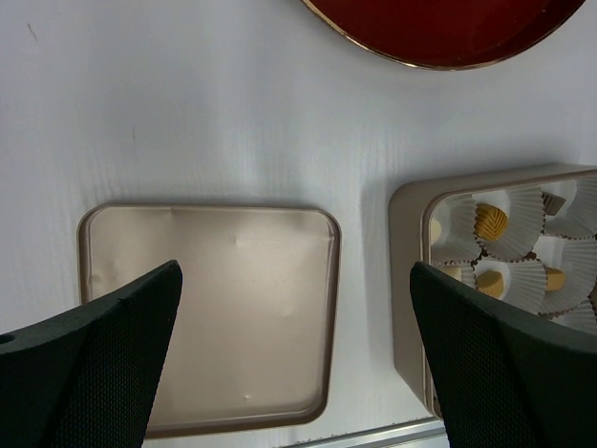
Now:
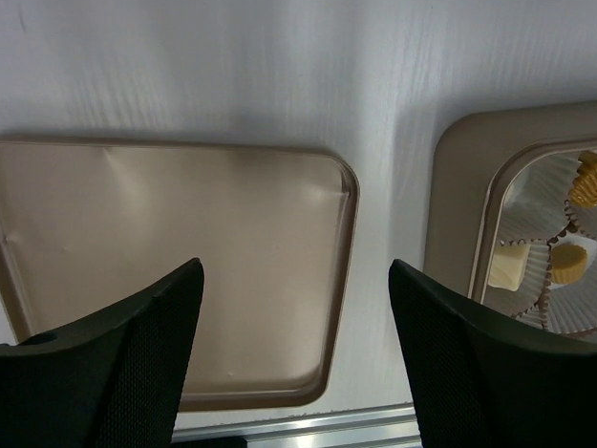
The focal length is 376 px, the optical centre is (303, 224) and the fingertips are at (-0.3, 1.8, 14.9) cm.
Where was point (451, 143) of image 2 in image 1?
[397, 201]
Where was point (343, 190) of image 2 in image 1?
[329, 236]
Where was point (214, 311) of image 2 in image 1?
[235, 339]
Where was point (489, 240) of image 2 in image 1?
[427, 256]
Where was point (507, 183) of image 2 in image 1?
[430, 216]
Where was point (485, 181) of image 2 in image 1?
[419, 218]
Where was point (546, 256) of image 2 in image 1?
[472, 275]
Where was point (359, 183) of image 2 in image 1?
[341, 229]
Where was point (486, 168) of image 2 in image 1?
[417, 210]
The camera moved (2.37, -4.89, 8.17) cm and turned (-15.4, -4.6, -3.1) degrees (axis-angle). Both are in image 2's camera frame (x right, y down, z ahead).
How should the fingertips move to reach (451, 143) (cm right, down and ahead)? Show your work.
Match in image 1: (397, 201)
Lens distortion: small
Without the rotation = (397, 201) rotated by (15.4, 4.6, 3.1) degrees = (440, 100)
Shift in y = 100 - 143 = -43 px
Pixels from centre = 100 - 224 = -124 px
Depth = (focal length × move down - pixels from centre × move ahead) / shift = (376 × (-4.89) - (-124) × 8.17) / (-43) = (-1838.64 - (-1013.08)) / (-43) = -825.56 / (-43) = 19.2 cm
Right of the camera = (x - centre x) × depth / focal length = (451 - 303) × 19.2 / 376 = 7.6 cm
Down from the camera = (y - centre y) × depth / focal length = (143 - 224) × 19.2 / 376 = -4.1 cm
From the fingertips = (right, down, depth) - fingertips = (7.6, -4.1, 19.2) - (-0.3, 1.8, 14.9) = (7.9, -5.9, 4.3) cm
Would the fingertips close on that exact spot? no
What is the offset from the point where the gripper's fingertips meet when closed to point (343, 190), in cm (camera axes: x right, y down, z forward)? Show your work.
Match in image 1: (329, 236)
Lens distortion: small
Without the rotation = (329, 236) rotated by (15.4, 4.6, 3.1) degrees = (363, 135)
Shift in y = 135 - 190 = -55 px
Pixels from centre = 135 - 224 = -89 px
Depth = (focal length × move down - pixels from centre × move ahead) / shift = (376 × (-4.89) - (-89) × 8.17) / (-55) = (-1838.64 - (-727.13)) / (-55) = -1111.51 / (-55) = 20.2 cm
Right of the camera = (x - centre x) × depth / focal length = (343 - 303) × 20.2 / 376 = 2.1 cm
Down from the camera = (y - centre y) × depth / focal length = (190 - 224) × 20.2 / 376 = -1.8 cm
From the fingertips = (right, down, depth) - fingertips = (2.1, -1.8, 20.2) - (-0.3, 1.8, 14.9) = (2.4, -3.6, 5.3) cm
Would the fingertips close on that exact spot? no
